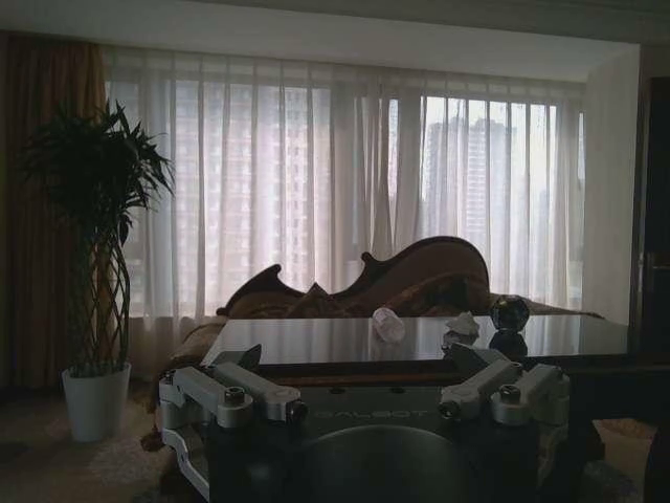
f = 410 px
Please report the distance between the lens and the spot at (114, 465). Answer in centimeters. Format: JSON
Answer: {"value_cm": 185.8}
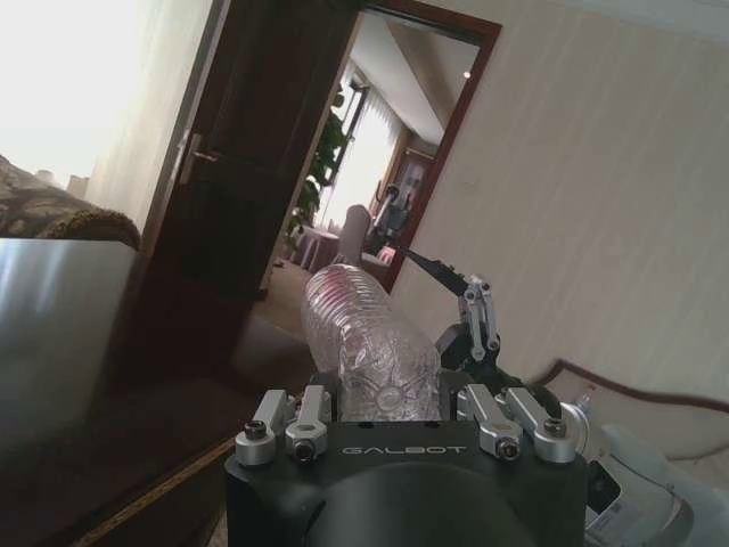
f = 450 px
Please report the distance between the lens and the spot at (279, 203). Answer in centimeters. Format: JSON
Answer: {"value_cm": 262.9}
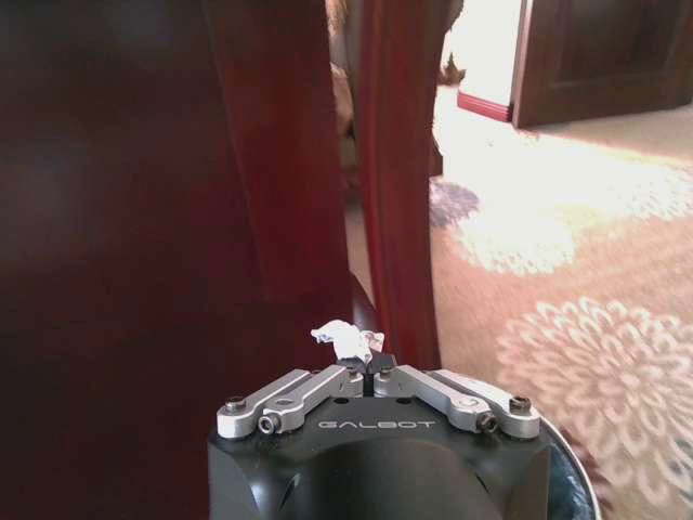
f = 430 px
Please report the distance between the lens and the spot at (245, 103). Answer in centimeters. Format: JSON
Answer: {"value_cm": 67.9}
